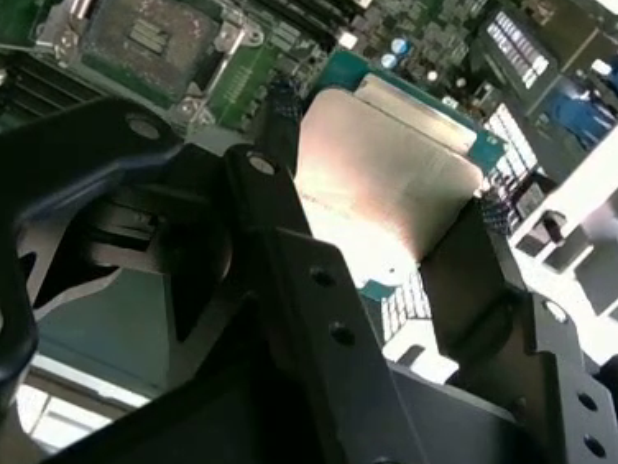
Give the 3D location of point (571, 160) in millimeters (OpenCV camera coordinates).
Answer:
(96, -26, 236)

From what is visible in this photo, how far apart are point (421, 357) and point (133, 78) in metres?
0.21

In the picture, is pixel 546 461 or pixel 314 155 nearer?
pixel 546 461

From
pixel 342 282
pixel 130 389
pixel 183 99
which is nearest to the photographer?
pixel 342 282

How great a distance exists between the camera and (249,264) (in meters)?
0.09

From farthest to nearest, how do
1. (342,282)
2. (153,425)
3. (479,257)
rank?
(479,257) → (342,282) → (153,425)

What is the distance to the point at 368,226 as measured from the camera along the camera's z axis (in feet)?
0.49

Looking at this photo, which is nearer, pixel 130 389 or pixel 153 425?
pixel 153 425

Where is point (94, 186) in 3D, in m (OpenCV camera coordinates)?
(-0.030, -0.006, 0.091)

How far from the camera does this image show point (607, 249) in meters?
0.42

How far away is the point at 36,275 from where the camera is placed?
90mm

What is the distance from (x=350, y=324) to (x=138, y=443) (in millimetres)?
29

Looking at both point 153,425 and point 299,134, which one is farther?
point 299,134

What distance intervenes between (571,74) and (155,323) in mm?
213

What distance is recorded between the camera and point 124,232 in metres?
0.10

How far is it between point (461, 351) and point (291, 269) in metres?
0.06

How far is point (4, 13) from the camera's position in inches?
13.22

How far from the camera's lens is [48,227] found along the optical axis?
8.6 cm

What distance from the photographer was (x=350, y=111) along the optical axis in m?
0.14

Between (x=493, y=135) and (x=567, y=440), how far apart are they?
0.243 ft

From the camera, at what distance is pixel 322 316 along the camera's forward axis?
8.0 cm

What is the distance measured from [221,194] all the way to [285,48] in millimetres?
252

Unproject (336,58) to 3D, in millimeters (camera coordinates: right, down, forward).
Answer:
(6, -35, 132)
